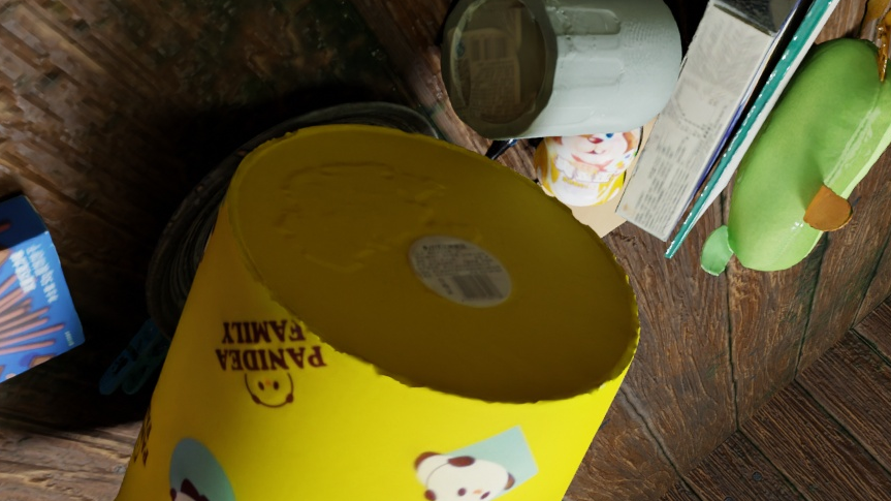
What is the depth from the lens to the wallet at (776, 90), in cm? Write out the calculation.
Opposite edges: (804, 44), (725, 171)
Real size parallel to the image plane: about 12.5 cm
Size in pixels = sqrt((804 - 725)^2 + (171 - 44)^2) = 150 px
Focal length: about 950 px
Depth = focal length * real size / size in pixels = 950 * 12.5 / 150 = 79.2 cm
